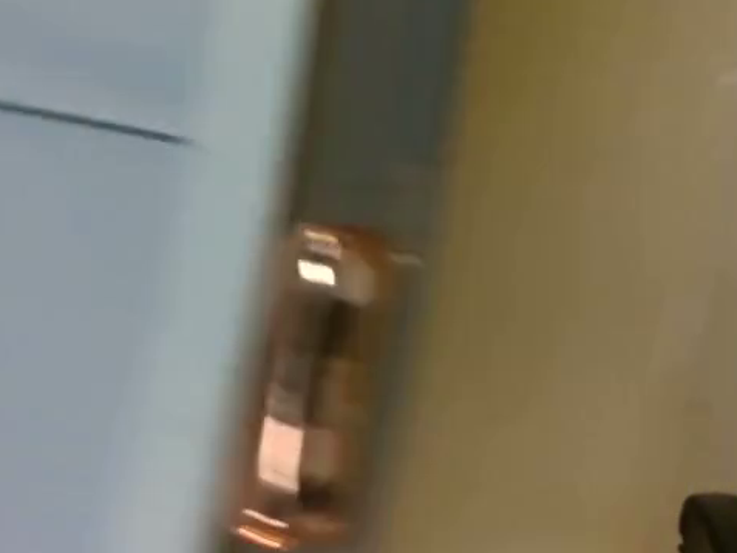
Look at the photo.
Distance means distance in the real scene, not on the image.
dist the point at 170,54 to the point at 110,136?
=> 41 millimetres or so.
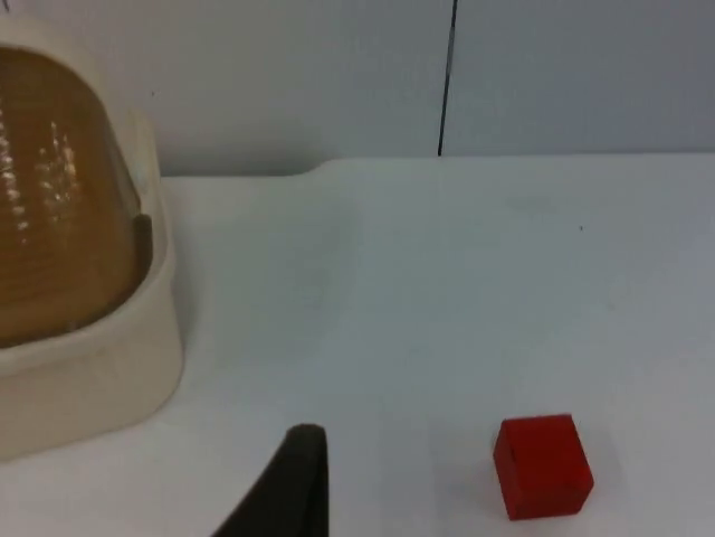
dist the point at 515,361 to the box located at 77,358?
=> 339 millimetres or so.
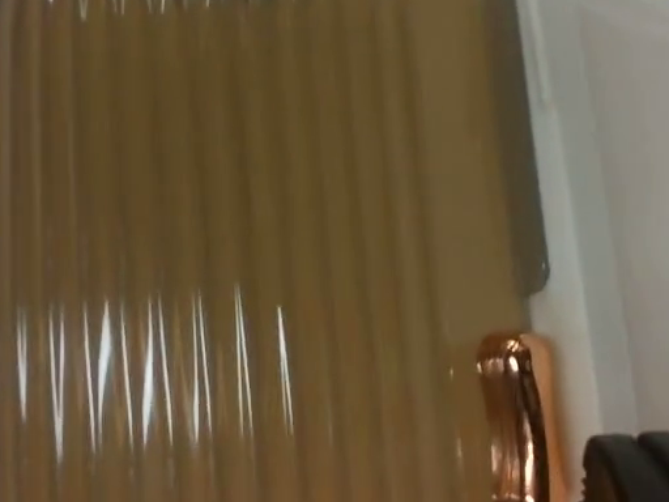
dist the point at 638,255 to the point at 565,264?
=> 51 millimetres or so.
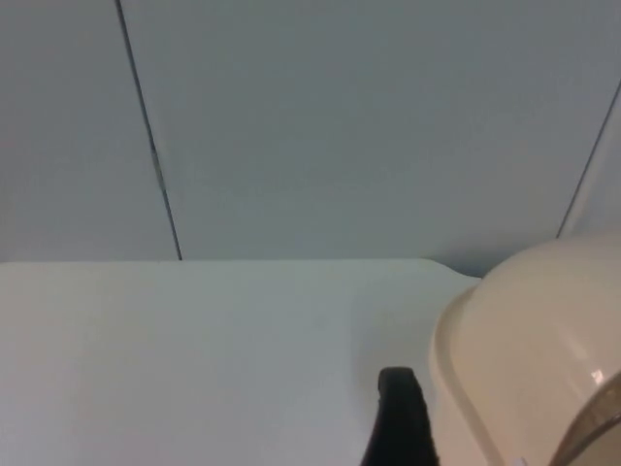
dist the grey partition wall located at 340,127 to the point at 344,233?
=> 131 millimetres or so.
